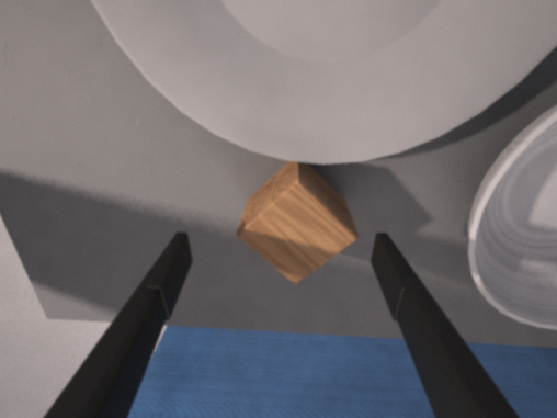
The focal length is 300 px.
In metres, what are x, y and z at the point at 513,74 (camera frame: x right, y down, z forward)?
(0.106, -0.061, 0.134)

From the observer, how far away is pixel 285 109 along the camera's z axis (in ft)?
0.504

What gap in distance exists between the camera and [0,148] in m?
0.185

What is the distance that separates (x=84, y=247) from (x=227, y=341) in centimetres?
37.1

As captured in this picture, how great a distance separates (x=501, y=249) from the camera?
188 millimetres

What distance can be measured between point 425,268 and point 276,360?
36.6 centimetres

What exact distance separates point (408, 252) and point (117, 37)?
8.21 inches

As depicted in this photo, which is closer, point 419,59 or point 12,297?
point 419,59

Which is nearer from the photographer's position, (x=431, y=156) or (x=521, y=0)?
(x=521, y=0)

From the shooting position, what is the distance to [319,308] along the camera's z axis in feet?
0.765

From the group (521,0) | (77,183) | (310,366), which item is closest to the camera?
(521,0)

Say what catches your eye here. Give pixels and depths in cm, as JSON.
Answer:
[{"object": "block", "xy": [296, 222], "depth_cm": 14.7}]

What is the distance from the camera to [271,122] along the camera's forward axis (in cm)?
15.3

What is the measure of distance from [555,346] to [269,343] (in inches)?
15.35

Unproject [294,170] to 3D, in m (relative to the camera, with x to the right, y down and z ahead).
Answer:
(0.008, -0.020, 0.153)

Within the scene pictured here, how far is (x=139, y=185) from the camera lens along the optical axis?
192 millimetres

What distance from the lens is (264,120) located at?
15.3cm

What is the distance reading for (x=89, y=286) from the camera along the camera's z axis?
234 mm
